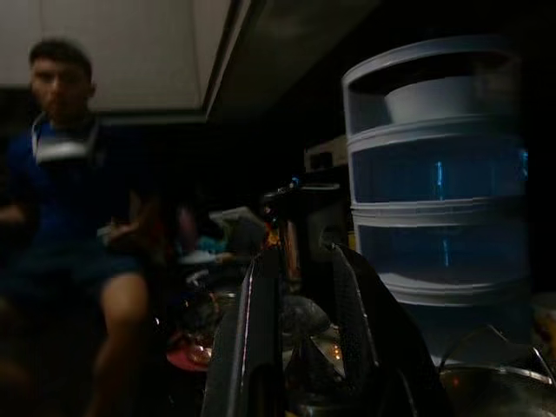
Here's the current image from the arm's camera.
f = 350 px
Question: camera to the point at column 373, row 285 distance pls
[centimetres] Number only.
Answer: 8.3

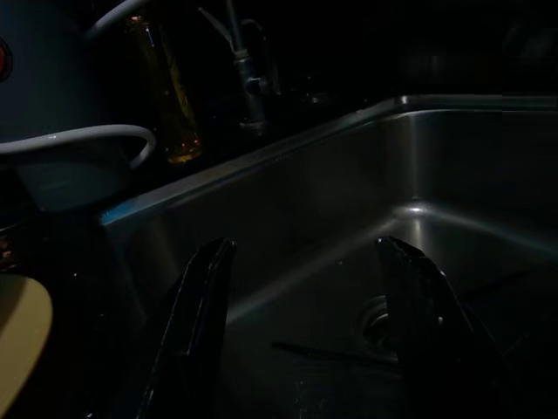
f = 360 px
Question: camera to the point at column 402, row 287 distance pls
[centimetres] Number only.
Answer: 8.9

